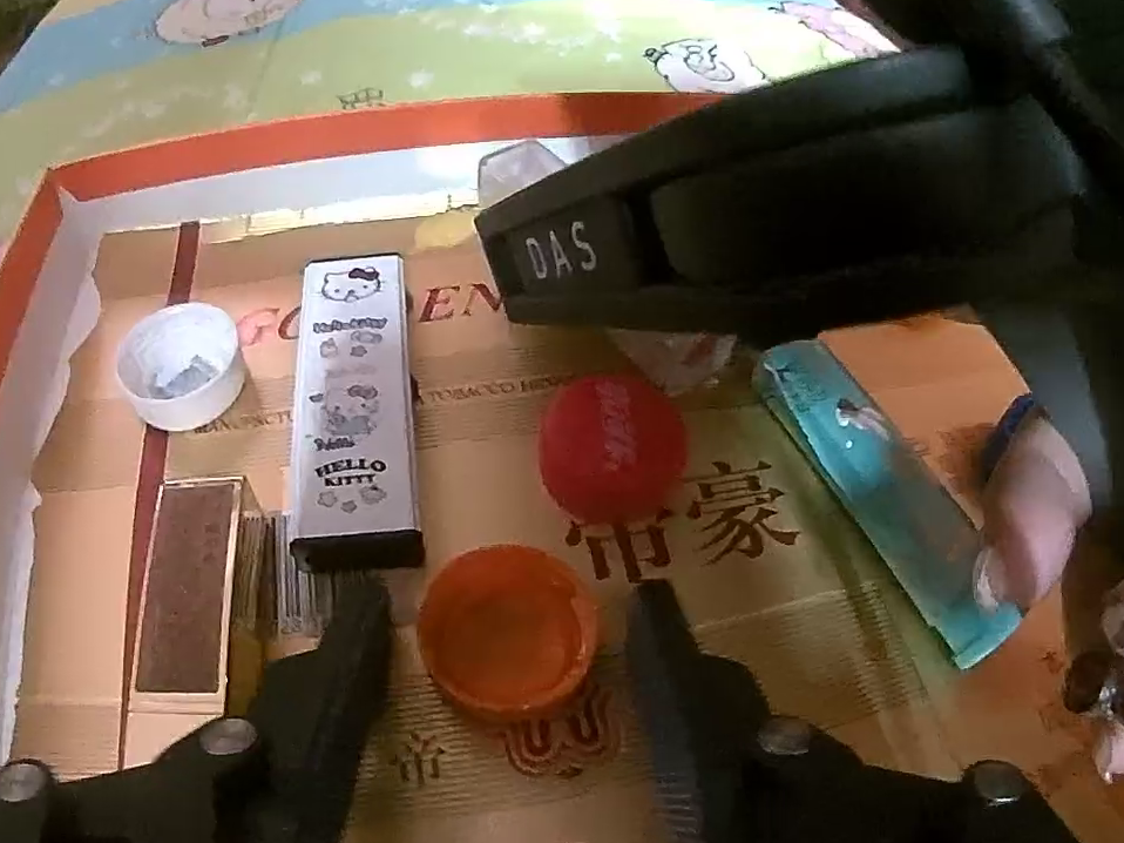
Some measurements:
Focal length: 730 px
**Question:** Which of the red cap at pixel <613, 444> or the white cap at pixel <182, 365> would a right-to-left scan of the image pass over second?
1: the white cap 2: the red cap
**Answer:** 1

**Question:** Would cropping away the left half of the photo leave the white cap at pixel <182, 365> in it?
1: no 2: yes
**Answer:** 1

